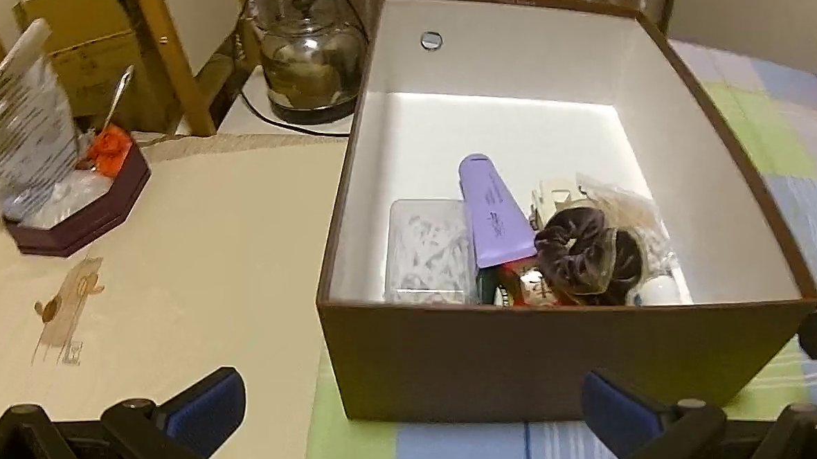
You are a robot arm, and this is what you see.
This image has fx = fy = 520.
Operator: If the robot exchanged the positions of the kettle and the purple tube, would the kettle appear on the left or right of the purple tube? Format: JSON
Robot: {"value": "right"}
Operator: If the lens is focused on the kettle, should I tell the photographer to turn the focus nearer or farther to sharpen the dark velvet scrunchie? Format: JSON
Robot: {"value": "nearer"}
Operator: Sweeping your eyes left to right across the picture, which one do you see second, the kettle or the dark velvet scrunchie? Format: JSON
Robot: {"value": "the dark velvet scrunchie"}
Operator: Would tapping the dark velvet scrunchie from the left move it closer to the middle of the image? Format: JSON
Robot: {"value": "no"}
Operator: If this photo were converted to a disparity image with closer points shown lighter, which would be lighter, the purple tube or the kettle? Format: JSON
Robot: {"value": "the purple tube"}
